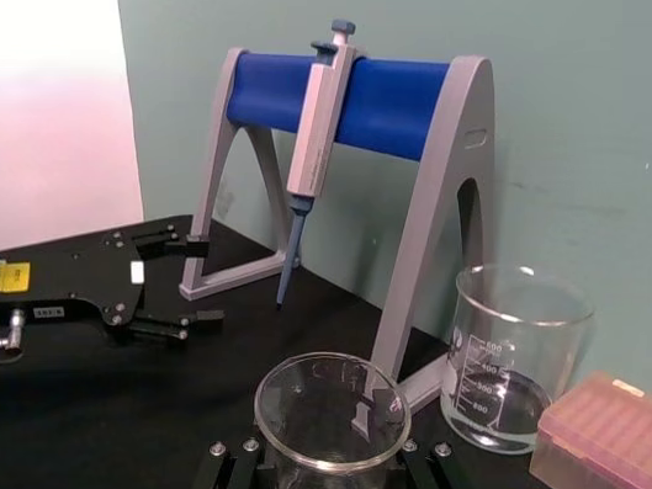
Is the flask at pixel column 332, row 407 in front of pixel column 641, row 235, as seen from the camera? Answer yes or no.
Yes

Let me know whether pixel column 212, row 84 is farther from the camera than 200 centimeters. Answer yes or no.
No

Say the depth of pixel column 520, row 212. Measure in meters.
0.413 meters

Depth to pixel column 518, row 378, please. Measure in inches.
13.3 inches

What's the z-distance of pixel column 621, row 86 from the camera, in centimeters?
33.8 centimeters

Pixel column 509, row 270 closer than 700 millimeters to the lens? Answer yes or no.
Yes

